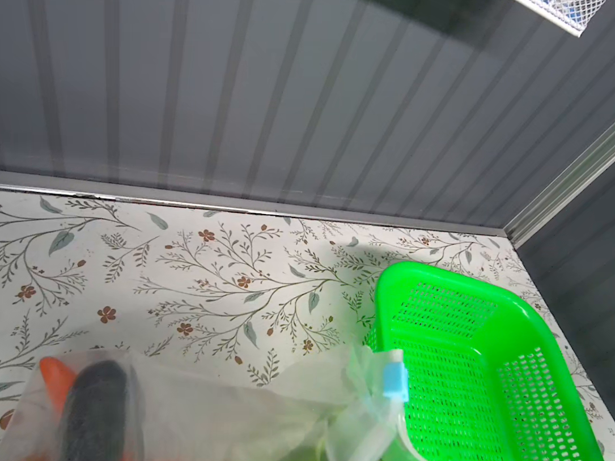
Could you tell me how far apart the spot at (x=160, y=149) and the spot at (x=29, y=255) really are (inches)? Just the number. 7.1
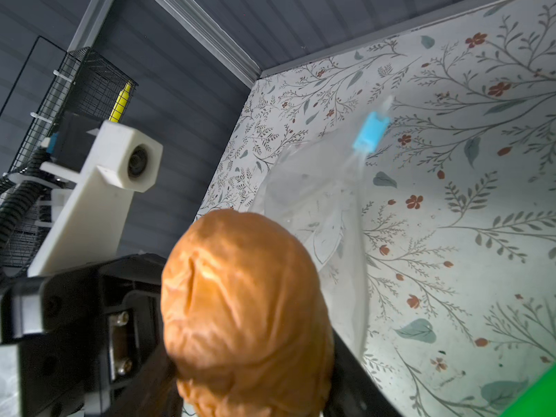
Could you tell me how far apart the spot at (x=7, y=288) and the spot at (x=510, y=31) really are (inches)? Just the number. 17.9
